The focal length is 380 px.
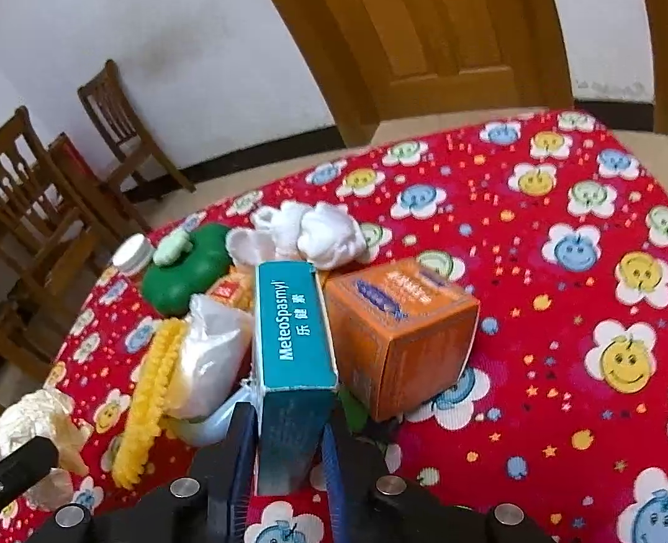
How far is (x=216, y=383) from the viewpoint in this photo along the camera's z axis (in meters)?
0.184

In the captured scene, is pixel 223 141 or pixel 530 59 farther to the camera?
pixel 223 141

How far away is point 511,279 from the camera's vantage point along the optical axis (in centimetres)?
19.0

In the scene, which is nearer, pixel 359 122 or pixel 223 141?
pixel 359 122

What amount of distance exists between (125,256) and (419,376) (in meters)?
0.292

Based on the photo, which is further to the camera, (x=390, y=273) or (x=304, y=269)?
(x=390, y=273)

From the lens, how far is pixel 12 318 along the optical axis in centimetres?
109.6

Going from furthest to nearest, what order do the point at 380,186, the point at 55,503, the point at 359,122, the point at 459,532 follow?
1. the point at 359,122
2. the point at 380,186
3. the point at 55,503
4. the point at 459,532

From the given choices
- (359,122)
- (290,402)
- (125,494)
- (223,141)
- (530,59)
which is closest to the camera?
(290,402)

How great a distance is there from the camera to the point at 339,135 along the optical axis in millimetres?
1619

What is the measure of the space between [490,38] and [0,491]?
1.701 metres

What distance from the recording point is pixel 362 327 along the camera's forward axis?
0.135 m

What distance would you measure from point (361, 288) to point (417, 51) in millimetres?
1586

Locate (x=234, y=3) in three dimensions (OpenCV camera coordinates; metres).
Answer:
(-0.352, -1.088, 1.227)

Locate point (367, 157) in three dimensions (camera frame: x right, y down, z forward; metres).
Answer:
(0.032, -0.103, 0.336)

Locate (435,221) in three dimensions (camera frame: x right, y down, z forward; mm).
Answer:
(66, -33, 245)

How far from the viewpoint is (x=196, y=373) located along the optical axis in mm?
180

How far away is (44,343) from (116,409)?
5.236 ft

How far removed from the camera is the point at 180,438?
0.628ft

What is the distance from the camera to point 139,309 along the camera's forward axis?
318 mm

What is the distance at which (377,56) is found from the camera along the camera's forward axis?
1.462m

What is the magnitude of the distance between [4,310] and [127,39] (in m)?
1.371

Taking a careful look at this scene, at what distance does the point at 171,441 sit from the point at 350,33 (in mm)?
1664
